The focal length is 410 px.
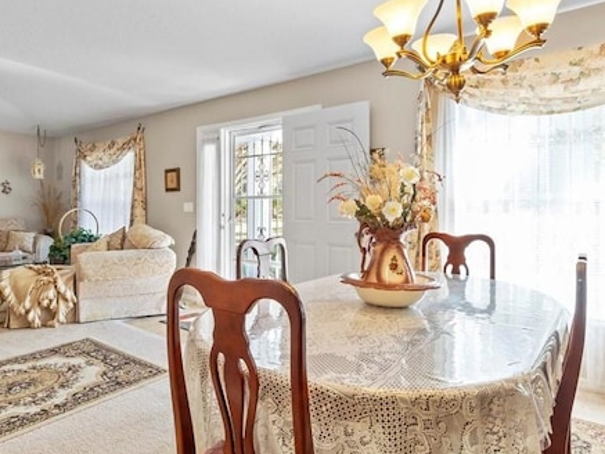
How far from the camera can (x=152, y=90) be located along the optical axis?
4.23 m

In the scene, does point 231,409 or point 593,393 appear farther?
point 593,393

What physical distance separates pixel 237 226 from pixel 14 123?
4016 millimetres

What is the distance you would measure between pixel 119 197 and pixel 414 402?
18.7 ft

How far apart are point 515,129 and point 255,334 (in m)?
2.50

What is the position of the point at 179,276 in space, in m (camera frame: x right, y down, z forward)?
(-0.32, 0.12, 1.01)

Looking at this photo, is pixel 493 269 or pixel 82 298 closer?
pixel 493 269

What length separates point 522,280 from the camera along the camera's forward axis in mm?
2990

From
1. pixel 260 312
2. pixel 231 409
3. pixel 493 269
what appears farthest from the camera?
pixel 493 269

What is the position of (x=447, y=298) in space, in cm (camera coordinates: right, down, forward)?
(61, 30, 186)

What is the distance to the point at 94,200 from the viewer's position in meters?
6.03

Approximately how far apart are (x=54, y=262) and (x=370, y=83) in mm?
4414

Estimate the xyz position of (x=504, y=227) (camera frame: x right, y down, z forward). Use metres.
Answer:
(1.38, 0.00, 3.03)

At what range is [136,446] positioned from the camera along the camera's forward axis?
189 cm

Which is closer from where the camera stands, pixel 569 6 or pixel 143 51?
pixel 569 6

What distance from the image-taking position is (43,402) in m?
2.20

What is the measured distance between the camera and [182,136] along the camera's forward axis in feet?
16.2

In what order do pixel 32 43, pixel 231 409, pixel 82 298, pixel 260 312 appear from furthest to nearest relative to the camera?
pixel 82 298
pixel 32 43
pixel 260 312
pixel 231 409

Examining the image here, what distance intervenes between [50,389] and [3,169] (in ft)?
17.3

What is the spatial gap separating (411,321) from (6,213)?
274 inches

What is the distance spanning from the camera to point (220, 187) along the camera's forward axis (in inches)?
181

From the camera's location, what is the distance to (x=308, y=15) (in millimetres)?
2691

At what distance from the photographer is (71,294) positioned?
3.62m
